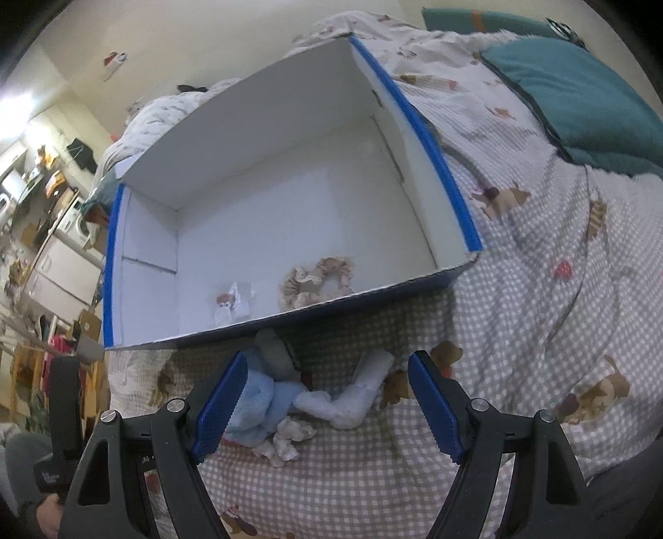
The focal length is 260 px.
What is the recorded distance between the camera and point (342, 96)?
0.22 meters

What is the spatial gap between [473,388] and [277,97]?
1.035ft

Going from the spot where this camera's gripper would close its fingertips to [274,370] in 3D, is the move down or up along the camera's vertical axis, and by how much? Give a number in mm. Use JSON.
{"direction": "down", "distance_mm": 26}

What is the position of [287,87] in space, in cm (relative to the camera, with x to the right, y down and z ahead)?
(-4.2, -20.4, 19.9)

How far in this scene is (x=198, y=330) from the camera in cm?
28.7

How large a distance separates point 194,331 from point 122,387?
0.20m

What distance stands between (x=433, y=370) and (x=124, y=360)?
1.541ft

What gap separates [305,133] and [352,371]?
0.27 meters

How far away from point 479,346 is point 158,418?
197 mm

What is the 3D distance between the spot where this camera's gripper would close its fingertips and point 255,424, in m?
0.08

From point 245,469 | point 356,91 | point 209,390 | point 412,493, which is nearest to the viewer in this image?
point 209,390

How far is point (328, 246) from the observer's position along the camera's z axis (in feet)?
0.82

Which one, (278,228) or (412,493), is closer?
(412,493)

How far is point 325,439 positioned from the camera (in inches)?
6.89

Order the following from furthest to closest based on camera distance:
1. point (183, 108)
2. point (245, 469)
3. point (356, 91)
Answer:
point (183, 108), point (356, 91), point (245, 469)

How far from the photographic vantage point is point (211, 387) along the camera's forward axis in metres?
0.08

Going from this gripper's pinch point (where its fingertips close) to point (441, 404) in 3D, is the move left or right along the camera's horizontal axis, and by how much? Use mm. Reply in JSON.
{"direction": "right", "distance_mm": 37}

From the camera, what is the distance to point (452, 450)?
0.199ft

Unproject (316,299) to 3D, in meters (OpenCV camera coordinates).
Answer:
(-0.011, 0.010, 0.230)

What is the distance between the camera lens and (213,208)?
316mm

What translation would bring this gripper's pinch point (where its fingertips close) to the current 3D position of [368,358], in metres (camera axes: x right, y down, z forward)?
(0.030, 0.020, 0.067)

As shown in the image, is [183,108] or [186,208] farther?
[183,108]

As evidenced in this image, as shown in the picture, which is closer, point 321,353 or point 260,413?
point 260,413

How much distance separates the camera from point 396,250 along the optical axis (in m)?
0.23

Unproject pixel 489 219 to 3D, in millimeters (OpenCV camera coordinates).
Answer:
(163, -70, 216)

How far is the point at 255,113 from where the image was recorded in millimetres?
222
